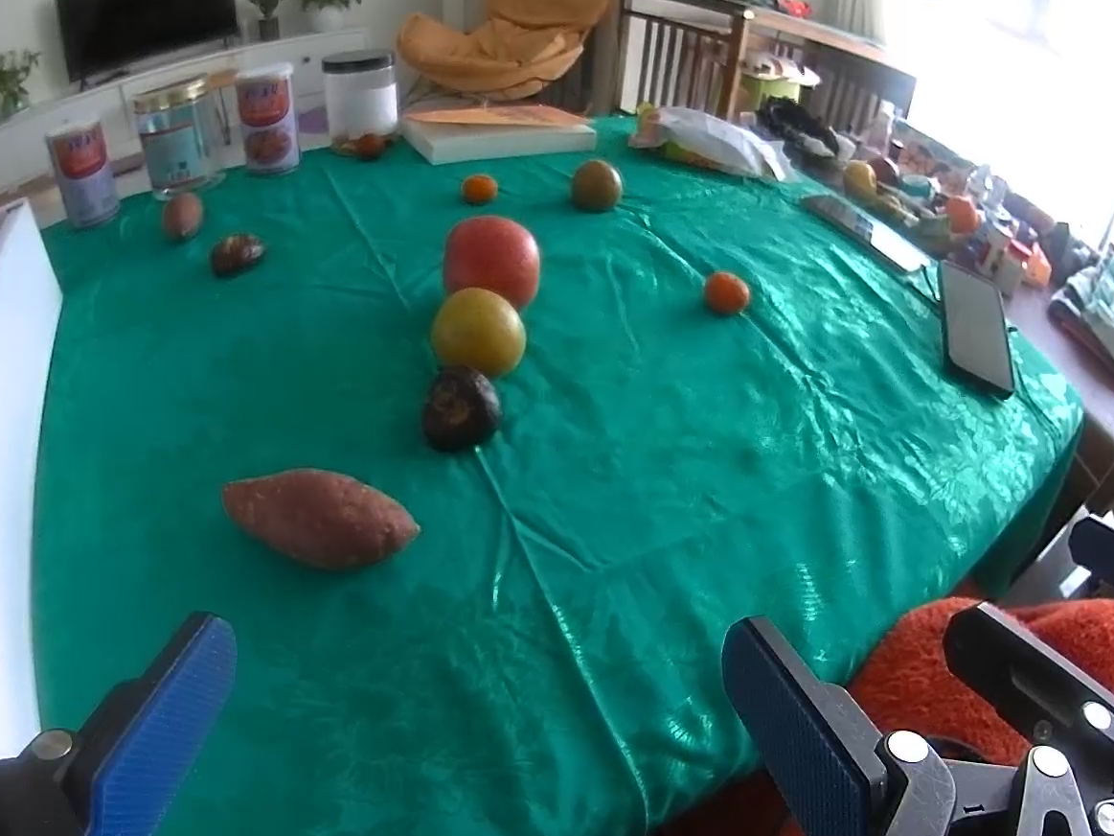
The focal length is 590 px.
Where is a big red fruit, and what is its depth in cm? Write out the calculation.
Position in the image: (490, 262)
Edge pixels: (445, 249), (540, 270)
Span in pixels = √((540 − 445)² + (270 − 249)²) = 97 px
Real span ≈ 6.0 cm
Distance = focal length × real span / span in pixels = 590 × 6.0 / 97 = 36.5 cm
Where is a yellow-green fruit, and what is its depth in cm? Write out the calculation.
Position in the image: (479, 332)
Edge pixels: (432, 320), (526, 342)
Span in pixels = √((526 − 432)² + (342 − 320)²) = 97 px
Real span ≈ 5.2 cm
Distance = focal length × real span / span in pixels = 590 × 5.2 / 97 = 31.6 cm
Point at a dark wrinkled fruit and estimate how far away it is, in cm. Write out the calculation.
Position in the image: (462, 410)
Edge pixels: (461, 367), (461, 452)
Span in pixels = 452 − 367 = 85 px
Real span ≈ 4.3 cm
Distance = focal length × real span / span in pixels = 590 × 4.3 / 85 = 29.8 cm
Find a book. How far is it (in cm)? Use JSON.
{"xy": [500, 132], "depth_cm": 59.8}
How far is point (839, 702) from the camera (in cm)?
7.6
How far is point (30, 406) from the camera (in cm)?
29.6
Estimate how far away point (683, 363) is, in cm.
36.0
